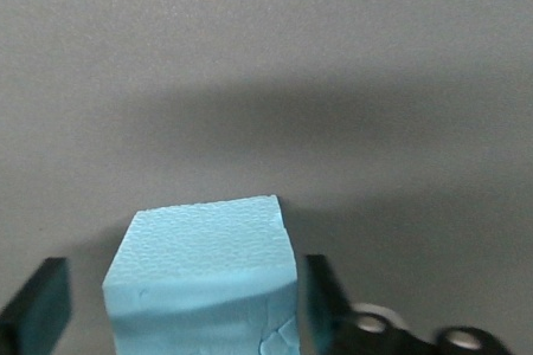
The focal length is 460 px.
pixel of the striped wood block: not in frame
blue block position in the image: <203, 291>
